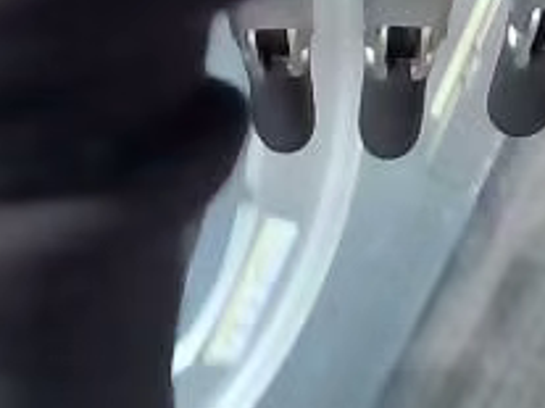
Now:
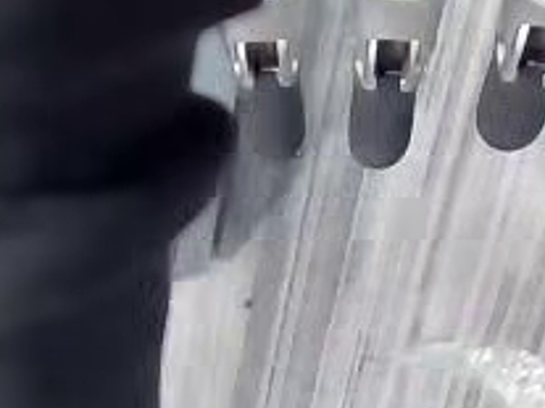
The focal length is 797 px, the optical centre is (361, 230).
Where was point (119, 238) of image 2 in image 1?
on the gripper
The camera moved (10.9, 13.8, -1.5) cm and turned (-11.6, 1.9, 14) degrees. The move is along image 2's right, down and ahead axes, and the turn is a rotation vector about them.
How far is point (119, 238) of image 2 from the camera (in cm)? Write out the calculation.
Match in image 1: it moves with the camera, so can't triangulate
Depth ≈ 6.1 cm
